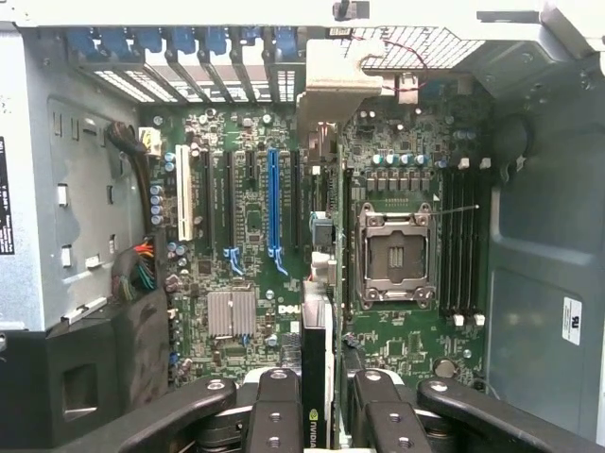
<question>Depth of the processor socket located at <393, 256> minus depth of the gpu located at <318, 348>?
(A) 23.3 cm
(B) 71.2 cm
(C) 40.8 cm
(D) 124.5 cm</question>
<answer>A</answer>
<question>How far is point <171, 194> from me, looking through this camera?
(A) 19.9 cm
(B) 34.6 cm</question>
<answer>B</answer>
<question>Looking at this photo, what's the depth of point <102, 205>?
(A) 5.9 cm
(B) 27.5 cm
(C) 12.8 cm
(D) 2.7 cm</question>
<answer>B</answer>
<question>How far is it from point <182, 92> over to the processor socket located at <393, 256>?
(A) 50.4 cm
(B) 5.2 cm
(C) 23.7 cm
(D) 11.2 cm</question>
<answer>C</answer>
